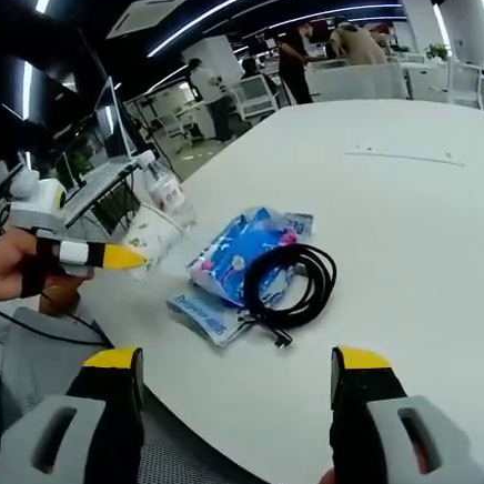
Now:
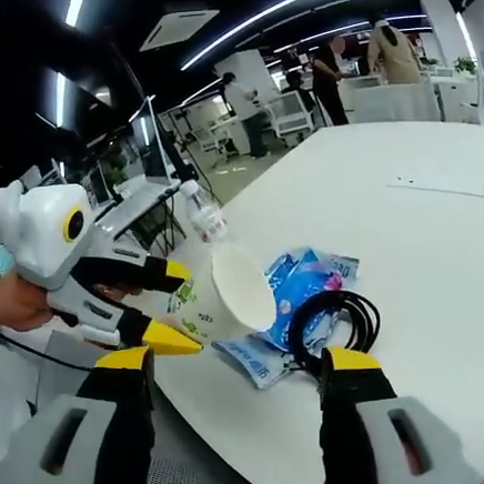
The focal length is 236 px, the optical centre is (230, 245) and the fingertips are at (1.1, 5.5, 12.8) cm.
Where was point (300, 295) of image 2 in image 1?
[253, 252]
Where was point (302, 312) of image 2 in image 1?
[256, 268]
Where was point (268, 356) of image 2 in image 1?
[224, 314]
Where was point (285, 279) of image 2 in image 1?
[238, 237]
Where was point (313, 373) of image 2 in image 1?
[270, 326]
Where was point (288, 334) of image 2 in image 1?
[243, 290]
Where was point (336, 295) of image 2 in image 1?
[291, 251]
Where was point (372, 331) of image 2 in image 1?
[329, 282]
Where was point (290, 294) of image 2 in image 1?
[243, 251]
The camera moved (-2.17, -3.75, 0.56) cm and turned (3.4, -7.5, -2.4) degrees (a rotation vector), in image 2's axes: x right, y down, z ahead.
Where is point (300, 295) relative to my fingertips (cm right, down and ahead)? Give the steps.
In image 1: (253, 252)
Lens distortion: too large to triangulate
Estimated depth ≈ 29.5 cm
Right of the camera ≈ 9.2 cm
Down from the camera ≈ 6.6 cm
Offset = (right, down, depth) − fingertips = (9.2, 6.6, 29.5) − (1.1, 5.5, 12.8) = (8.1, 1.1, 16.7) cm
Between the fingers? no
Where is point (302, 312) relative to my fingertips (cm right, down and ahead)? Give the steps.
In image 1: (256, 268)
Lens distortion: too large to triangulate
Estimated depth ≈ 27.3 cm
Right of the camera ≈ 8.9 cm
Down from the camera ≈ 8.3 cm
Offset = (right, down, depth) − fingertips = (8.9, 8.3, 27.3) − (1.1, 5.5, 12.8) = (7.8, 2.8, 14.5) cm
Between the fingers? no
